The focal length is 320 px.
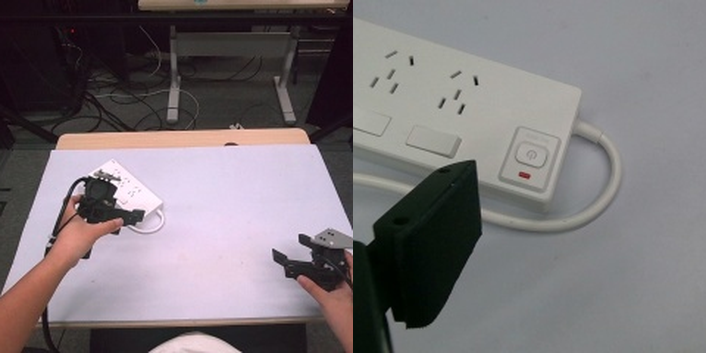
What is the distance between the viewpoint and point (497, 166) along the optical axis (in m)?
0.194

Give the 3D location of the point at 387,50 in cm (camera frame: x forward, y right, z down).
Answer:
(22.3, -9.1, -8.2)

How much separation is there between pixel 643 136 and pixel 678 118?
0.117 ft

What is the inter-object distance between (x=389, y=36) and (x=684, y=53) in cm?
22.9

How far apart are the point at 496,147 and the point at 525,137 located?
1.9 centimetres

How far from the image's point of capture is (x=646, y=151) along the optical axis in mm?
224

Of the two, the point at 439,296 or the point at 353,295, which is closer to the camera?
the point at 353,295

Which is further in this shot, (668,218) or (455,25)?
(455,25)

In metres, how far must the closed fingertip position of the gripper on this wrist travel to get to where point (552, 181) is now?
0.082

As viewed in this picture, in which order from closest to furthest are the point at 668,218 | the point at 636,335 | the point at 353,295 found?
the point at 353,295 < the point at 636,335 < the point at 668,218

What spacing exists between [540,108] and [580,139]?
39 mm

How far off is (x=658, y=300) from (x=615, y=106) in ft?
0.461

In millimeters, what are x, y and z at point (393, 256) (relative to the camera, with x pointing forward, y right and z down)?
(72, -28, 17)

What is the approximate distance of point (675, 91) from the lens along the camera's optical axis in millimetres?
245

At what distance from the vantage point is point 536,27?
26.5 centimetres

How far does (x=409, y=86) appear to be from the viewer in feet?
0.701

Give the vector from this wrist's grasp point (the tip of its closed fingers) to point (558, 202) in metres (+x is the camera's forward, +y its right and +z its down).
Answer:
(0.102, -0.007, 0.015)

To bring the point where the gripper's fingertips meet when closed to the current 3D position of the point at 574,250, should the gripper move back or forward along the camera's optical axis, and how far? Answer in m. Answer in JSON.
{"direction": "forward", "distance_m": 0.090}

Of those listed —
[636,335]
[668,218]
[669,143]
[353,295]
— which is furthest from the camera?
[669,143]

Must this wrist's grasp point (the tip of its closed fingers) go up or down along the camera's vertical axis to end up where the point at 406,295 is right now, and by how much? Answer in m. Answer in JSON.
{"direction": "down", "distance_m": 0.024}

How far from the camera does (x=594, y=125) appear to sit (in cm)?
23.1

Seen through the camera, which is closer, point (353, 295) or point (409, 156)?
point (353, 295)

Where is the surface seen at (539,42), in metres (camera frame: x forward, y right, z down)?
(0.258, 0.008, -0.108)

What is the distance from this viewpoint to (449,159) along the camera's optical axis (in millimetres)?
196

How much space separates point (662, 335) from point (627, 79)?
0.185 meters

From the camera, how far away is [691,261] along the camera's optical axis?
0.196 m

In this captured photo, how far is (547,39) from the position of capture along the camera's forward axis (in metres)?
0.260
